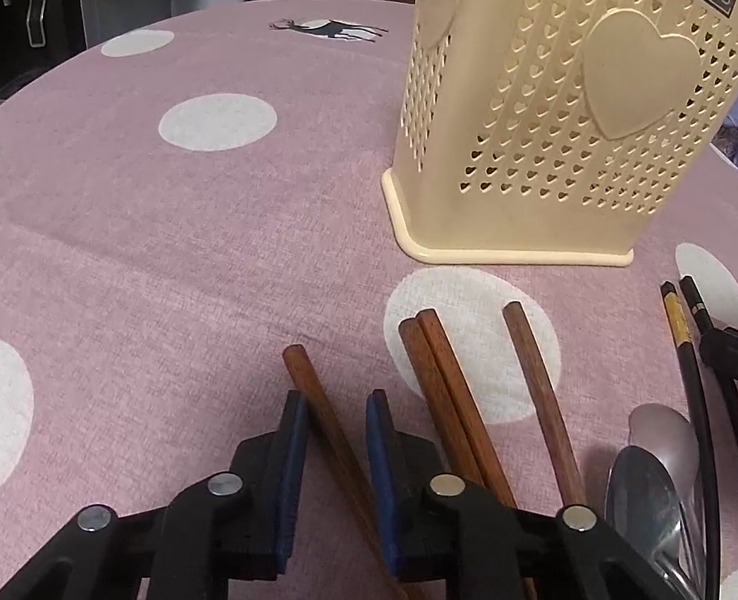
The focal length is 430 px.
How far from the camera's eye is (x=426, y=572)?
2.61 inches

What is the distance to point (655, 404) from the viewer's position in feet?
0.493

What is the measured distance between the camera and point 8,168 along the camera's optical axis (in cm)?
18.2

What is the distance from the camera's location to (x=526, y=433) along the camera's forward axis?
5.41 inches

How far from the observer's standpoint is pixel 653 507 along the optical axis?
0.344 feet

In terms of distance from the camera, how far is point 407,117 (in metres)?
0.169

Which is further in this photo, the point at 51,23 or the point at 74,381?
the point at 51,23

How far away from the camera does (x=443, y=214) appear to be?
0.533 ft

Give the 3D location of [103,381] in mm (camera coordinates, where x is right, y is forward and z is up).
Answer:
(-89, 125, -28)

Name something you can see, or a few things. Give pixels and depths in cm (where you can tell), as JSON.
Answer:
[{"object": "cream perforated utensil holder", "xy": [548, 103], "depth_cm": 12.3}, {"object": "brown wooden chopstick", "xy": [314, 388]}]

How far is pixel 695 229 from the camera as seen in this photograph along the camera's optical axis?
0.245m

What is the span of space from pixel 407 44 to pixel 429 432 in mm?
350

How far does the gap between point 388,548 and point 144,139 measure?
0.768 ft

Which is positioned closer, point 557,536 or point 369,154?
point 557,536

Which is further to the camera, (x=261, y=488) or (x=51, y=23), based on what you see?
(x=51, y=23)

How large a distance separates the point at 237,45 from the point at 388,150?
19.4cm

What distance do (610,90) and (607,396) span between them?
114mm

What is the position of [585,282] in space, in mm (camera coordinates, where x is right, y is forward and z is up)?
(103, 188, 8)
